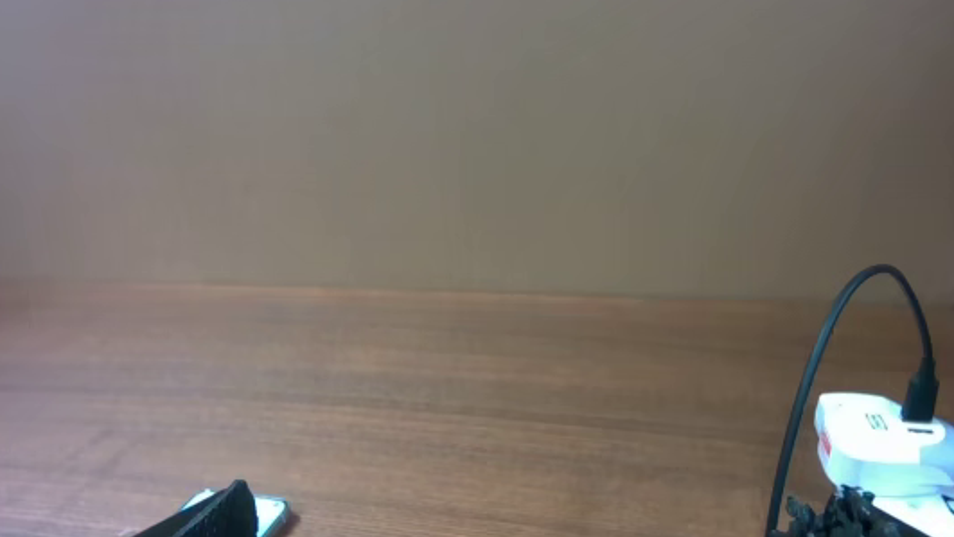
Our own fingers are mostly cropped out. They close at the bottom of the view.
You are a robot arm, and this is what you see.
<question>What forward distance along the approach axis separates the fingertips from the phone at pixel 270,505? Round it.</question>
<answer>20 cm</answer>
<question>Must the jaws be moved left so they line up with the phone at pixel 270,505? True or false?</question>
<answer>True</answer>
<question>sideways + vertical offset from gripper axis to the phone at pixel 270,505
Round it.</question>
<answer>Left: 16 cm, then down: 18 cm</answer>
